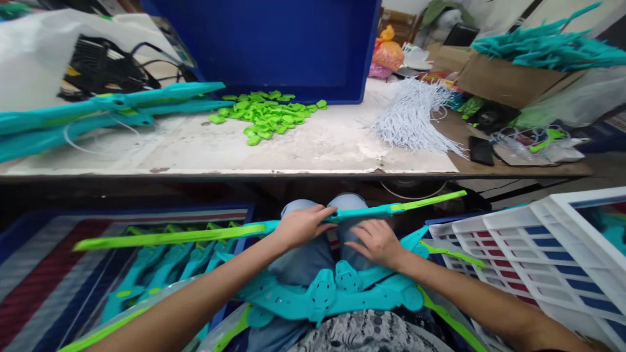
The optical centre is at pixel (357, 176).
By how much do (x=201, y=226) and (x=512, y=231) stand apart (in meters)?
1.224

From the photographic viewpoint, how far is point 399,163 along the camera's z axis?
0.435m

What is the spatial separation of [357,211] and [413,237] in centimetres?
15.6

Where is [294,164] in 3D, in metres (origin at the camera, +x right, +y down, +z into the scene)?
(-0.157, -0.038, 0.384)

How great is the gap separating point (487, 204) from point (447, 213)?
0.723 ft

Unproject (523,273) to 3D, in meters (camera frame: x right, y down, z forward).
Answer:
(0.359, 0.278, 0.337)

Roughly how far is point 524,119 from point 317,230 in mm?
815

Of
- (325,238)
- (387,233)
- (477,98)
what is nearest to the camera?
(387,233)

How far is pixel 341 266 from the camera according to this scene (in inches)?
12.60

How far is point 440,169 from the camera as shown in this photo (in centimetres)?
44.2

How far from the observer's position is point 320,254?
0.372 m

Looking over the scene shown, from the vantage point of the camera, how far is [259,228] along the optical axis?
0.312 meters

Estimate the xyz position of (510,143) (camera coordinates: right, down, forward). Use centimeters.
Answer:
(55.7, -15.8, 56.7)

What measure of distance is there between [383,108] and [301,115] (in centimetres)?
30.4

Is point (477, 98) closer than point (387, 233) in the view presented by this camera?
No

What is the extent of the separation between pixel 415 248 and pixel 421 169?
0.261 m

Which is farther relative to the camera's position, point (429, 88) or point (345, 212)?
point (429, 88)

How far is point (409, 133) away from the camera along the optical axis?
0.484 m

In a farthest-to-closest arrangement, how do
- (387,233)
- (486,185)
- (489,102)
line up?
(486,185)
(489,102)
(387,233)

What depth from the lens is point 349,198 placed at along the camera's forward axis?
1.479 ft

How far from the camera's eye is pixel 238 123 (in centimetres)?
44.5

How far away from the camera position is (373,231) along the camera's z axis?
31.3 cm

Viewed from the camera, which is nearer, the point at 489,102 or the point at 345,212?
the point at 345,212
